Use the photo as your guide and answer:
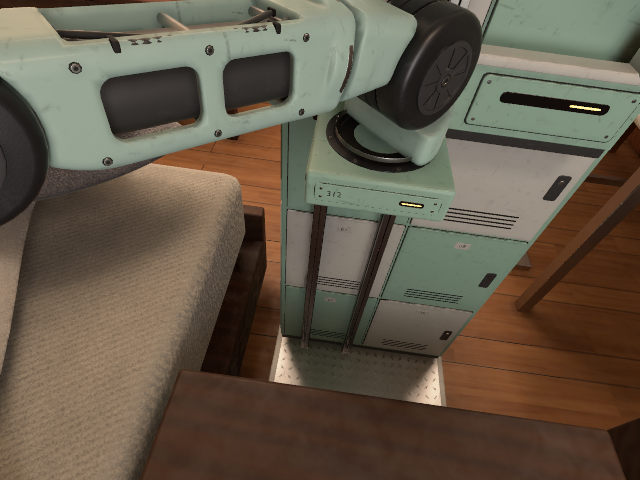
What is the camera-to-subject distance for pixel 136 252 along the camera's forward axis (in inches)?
35.93

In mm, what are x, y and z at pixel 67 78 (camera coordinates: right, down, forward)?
(-129, -82, 190)

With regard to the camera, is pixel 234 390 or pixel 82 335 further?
pixel 82 335

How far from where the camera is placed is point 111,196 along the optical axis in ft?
3.369

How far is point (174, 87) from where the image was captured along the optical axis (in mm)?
237

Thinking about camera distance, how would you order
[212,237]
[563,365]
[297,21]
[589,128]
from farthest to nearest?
[563,365]
[212,237]
[589,128]
[297,21]

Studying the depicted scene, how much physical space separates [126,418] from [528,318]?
1567mm

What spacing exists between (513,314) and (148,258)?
1476 millimetres

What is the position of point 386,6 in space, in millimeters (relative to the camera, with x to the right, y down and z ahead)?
(58, -203, 324)

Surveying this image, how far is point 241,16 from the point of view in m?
0.298

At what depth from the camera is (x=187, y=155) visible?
2.131 meters

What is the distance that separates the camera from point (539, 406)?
137.2 cm

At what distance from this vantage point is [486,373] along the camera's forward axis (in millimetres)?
1437

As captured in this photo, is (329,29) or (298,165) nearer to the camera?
(329,29)

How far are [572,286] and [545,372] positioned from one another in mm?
515

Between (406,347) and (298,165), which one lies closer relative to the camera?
(298,165)

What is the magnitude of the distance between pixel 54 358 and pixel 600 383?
70.76 inches

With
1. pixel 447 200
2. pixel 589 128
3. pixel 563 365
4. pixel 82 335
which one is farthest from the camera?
pixel 563 365

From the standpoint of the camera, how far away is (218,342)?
1.136 m

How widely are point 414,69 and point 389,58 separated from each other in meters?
0.026

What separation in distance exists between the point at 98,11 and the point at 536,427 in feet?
2.889

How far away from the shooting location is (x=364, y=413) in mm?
696

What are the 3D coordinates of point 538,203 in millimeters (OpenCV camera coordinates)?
(419, -70, 714)
